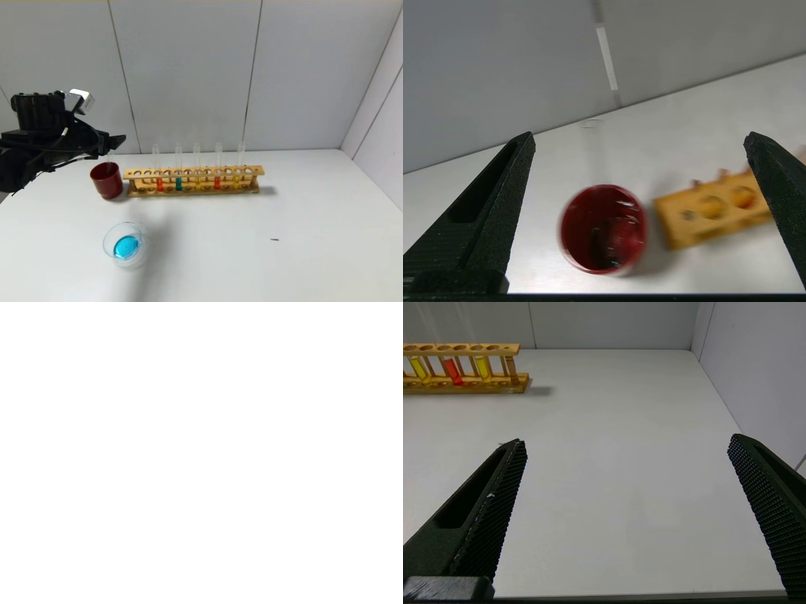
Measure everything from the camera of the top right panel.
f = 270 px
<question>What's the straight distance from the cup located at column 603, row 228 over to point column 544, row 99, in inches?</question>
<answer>~7.6 in</answer>
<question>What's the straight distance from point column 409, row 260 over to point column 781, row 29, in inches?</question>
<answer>~17.8 in</answer>
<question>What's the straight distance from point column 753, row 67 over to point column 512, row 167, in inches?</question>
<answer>~17.3 in</answer>
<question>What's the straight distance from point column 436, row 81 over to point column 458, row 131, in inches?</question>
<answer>~3.8 in</answer>
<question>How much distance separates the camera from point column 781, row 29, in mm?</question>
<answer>~356 mm</answer>
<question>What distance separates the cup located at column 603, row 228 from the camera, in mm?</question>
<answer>~330 mm</answer>
